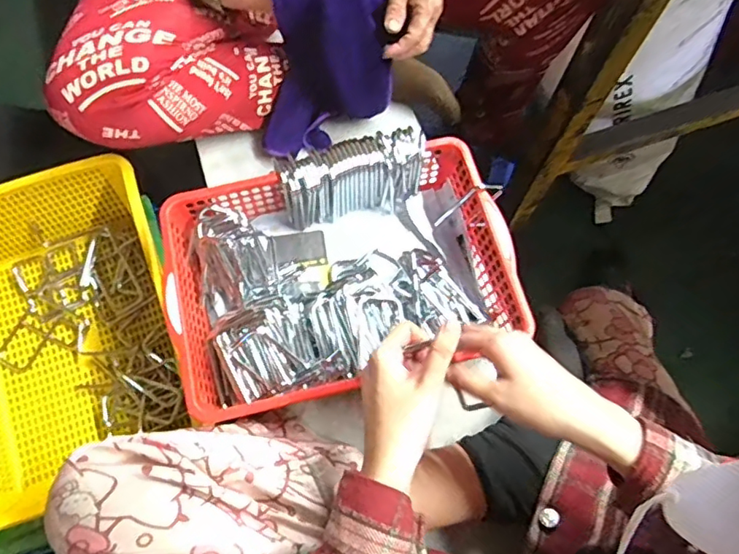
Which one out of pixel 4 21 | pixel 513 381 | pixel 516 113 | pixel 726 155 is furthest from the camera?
pixel 4 21

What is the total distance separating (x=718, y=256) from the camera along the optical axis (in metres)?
1.284

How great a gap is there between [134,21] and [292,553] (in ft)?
1.901

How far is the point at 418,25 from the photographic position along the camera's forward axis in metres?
0.635

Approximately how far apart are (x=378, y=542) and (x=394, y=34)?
0.523 meters

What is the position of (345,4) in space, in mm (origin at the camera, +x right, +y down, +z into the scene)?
(-27, -304, 619)

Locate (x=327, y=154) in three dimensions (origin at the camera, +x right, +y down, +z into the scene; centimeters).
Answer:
(-4.9, -14.2, 64.5)

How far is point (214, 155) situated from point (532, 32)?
0.448 metres

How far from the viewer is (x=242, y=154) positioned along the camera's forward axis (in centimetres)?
74.4

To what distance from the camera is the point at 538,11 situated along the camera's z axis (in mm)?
693

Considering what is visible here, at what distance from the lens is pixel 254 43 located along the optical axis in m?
0.703

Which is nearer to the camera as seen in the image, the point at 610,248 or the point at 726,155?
the point at 726,155

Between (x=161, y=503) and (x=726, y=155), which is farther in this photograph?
(x=726, y=155)

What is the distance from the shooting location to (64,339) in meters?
0.747

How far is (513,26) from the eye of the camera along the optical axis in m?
0.716

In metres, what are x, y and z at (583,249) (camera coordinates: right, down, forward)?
(0.442, -0.057, 1.173)

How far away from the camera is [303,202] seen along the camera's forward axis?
2.109 feet

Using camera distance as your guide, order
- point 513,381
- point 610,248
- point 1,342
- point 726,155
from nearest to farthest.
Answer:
point 513,381 → point 1,342 → point 726,155 → point 610,248

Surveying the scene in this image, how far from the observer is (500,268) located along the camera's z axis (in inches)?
24.33

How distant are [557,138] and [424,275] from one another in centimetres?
40.7

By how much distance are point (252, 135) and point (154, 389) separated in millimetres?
362

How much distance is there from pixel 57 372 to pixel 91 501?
332mm

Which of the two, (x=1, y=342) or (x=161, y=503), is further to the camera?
(x=1, y=342)
